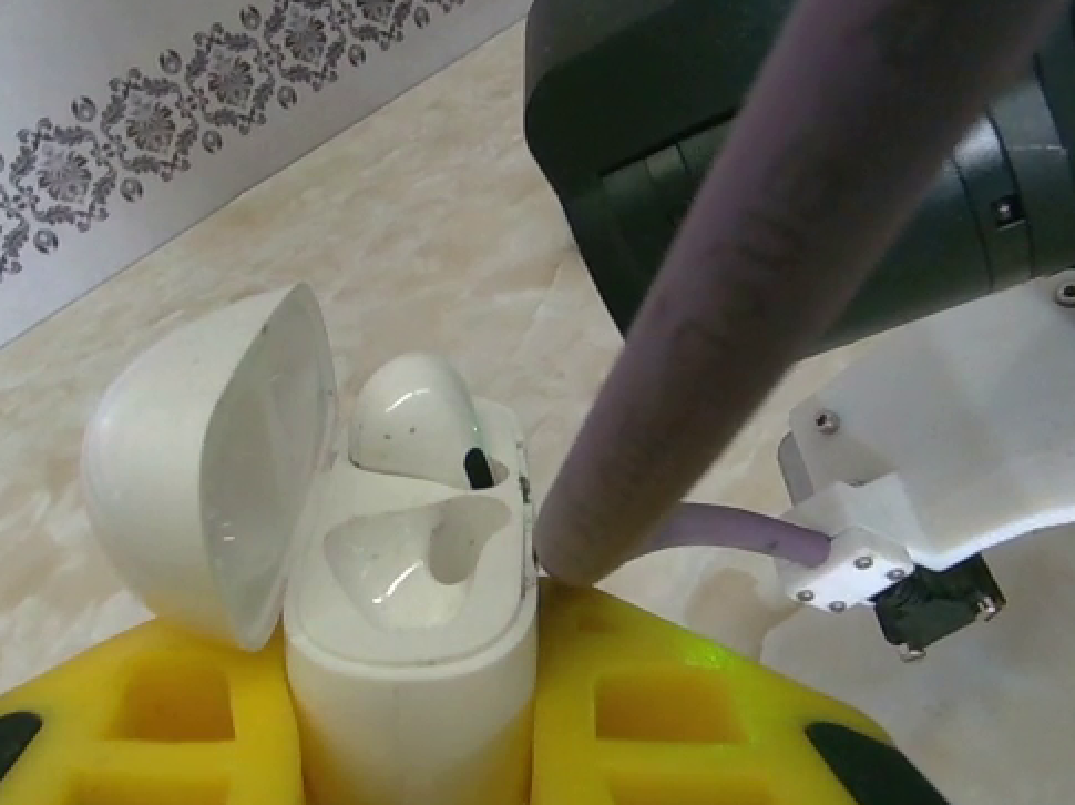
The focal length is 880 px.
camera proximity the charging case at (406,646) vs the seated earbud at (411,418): the charging case
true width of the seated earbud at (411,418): 1.3 centimetres
